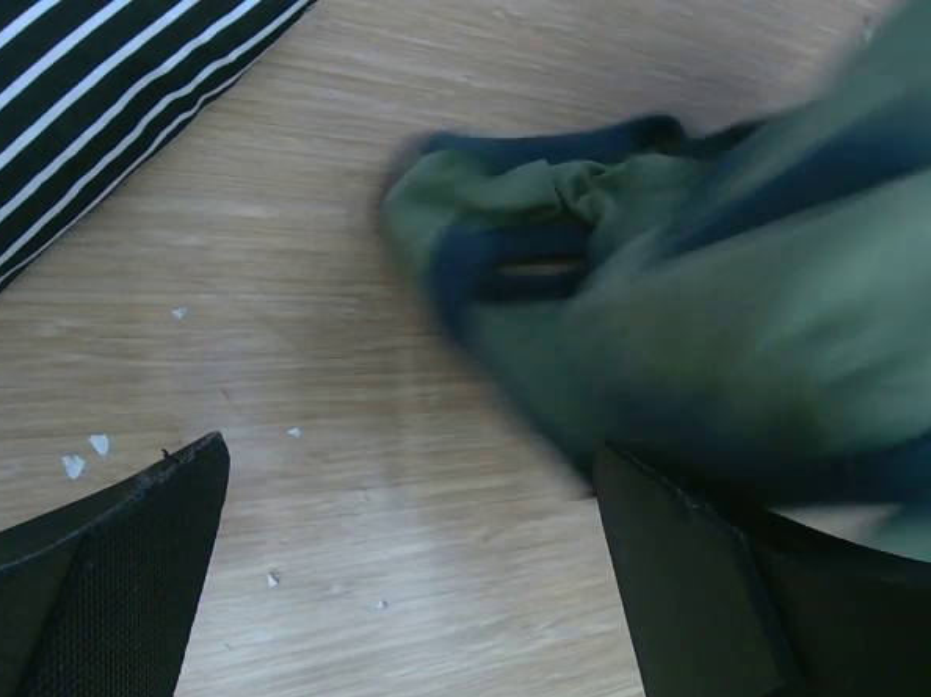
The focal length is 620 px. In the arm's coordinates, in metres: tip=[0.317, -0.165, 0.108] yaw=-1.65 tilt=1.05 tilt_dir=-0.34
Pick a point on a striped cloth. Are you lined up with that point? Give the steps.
Striped cloth: pixel (55, 94)
Spot straight below the gripper: (316, 453)
Error right in the picture ≈ -0.088 m
Error up in the picture ≈ 0.098 m
Picture right, in the arm's axes = (cos(yaw), sin(yaw)) = (cos(-1.65), sin(-1.65)) = (-0.079, -0.997)
Picture up, in the arm's axes = (-sin(yaw), cos(yaw)) = (0.997, -0.079)
Move = error right × picture right + error up × picture up = -0.088 × (-0.079, -0.997) + 0.098 × (0.997, -0.079) = (0.105, 0.080) m
Target = tip + move = (0.317, -0.165) + (0.105, 0.080) = (0.422, -0.085) m
Distance to move = √(0.105² + 0.080²) = 0.132 m
Lined up (within 0.02 m)? 0.132 ≥ 0.02, so no
